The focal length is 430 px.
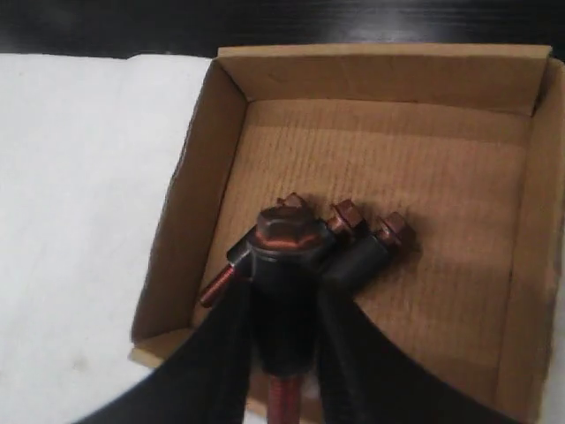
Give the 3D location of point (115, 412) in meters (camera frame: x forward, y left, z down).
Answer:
(0.061, 0.023, 0.031)

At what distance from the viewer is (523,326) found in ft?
0.528

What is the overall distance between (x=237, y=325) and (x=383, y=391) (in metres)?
0.034

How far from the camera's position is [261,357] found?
0.113 meters

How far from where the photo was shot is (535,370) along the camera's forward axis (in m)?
0.148

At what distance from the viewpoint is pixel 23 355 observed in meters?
0.273

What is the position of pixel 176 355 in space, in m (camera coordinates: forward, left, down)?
(0.079, 0.019, 0.030)

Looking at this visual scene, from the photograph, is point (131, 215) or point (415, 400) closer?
point (415, 400)

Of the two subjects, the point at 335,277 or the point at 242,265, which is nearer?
the point at 335,277

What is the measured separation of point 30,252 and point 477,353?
10.87 inches

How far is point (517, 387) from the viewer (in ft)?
0.510

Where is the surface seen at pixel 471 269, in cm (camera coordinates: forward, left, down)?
(19.4, -8.4, 3.5)

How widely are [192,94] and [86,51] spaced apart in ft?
0.376

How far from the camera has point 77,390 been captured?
252mm

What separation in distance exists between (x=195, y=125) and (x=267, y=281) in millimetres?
140

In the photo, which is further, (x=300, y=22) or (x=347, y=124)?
(x=300, y=22)

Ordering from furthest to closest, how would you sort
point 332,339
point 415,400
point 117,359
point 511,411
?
point 117,359, point 511,411, point 332,339, point 415,400

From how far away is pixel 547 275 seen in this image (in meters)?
0.152

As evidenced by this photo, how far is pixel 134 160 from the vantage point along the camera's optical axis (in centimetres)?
28.3

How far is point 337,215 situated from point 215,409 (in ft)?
0.492

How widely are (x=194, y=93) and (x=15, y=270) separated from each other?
0.171 metres

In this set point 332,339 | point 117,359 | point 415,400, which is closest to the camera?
point 415,400

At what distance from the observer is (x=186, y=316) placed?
0.766 ft
